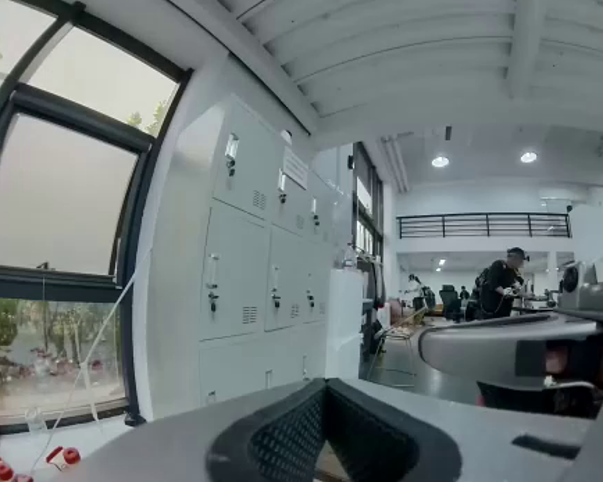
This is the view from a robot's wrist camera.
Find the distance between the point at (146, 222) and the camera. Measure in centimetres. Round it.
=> 100 cm
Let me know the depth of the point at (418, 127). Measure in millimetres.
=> 1626 mm
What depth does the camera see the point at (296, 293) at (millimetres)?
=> 1002 mm
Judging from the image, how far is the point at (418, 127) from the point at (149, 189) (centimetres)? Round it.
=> 207 cm
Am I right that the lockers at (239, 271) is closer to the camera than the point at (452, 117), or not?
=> yes
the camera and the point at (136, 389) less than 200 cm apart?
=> yes
